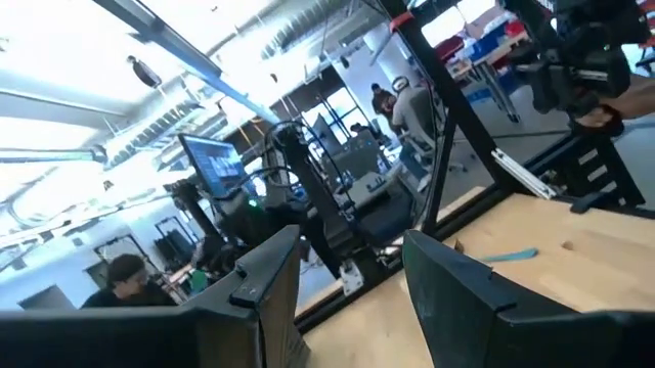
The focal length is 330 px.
**Question:** What's the camera's distance to the spot at pixel (89, 42), in mm?
**Answer:** 3062 millimetres.

**Question:** Tell me which of the spot at pixel (95, 219) and the spot at pixel (281, 165) is more distant from the lens.
**Answer:** The spot at pixel (95, 219).

**Question:** Determine the distance from the spot at pixel (95, 219) to the spot at pixel (281, 165). Give it in mm.
**Answer:** 5270 millimetres.

